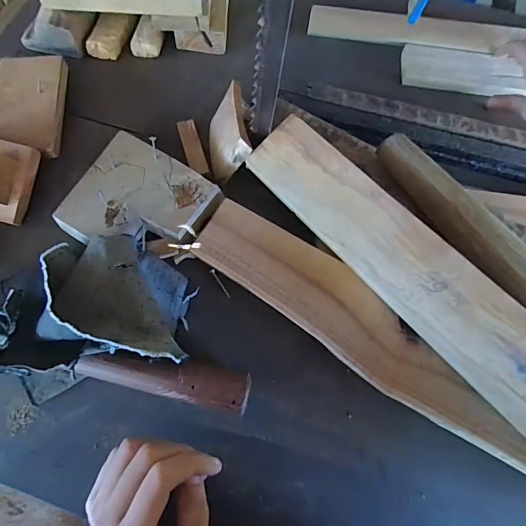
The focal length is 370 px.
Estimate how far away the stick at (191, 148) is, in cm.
36.9
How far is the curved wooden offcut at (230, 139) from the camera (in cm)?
34.3
